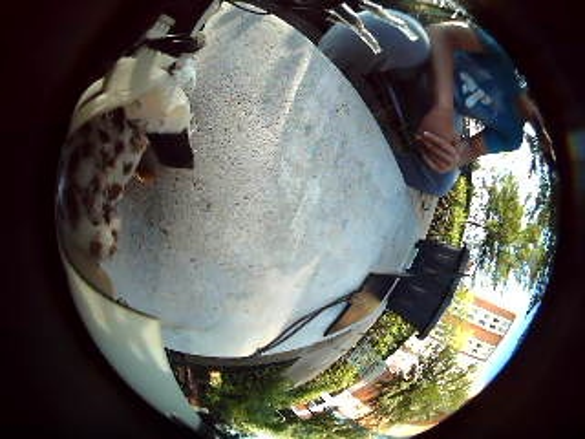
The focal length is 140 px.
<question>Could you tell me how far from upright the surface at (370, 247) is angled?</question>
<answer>90°</answer>
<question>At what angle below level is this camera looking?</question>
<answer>57°</answer>
